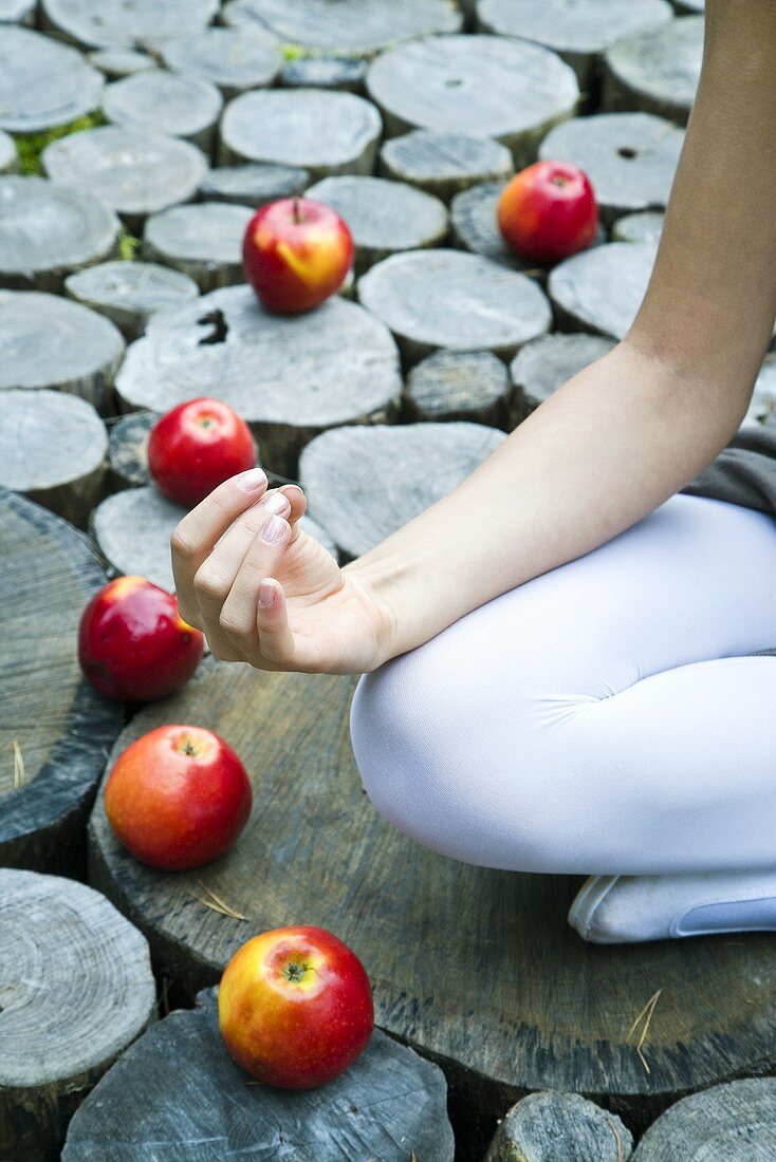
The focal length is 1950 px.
For my depth test, please say which of the red apple at column 296, row 1007 and the tree stump at column 268, row 369 is the farther object.

The tree stump.

If you measured straight from the tree stump at column 268, row 369 to the red apple at column 296, row 1007 with a ruler, what would you get?

About 628 mm.

How far is point column 274, row 56 away from point column 566, row 678?

About 1179 mm.

Report the depth value at point column 274, row 56.

About 1939 mm.

Which is nearer to us in this shot, point column 124, row 398 or point column 726, row 222?

Point column 726, row 222.

What's the depth to point column 566, row 678?

About 924 mm.

How far is point column 124, row 398 located from point column 726, row 222?

About 555 mm.

